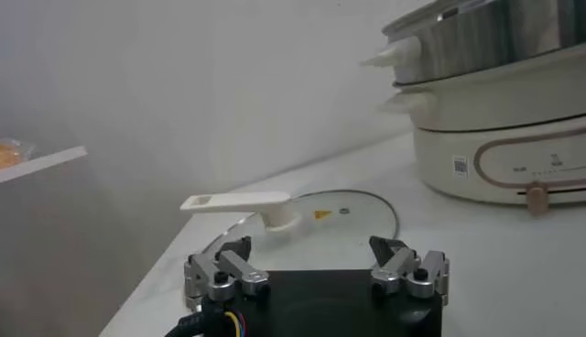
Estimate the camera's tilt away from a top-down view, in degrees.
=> 76°
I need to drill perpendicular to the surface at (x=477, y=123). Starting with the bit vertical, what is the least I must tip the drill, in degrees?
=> 88°
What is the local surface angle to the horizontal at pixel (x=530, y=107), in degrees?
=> 87°
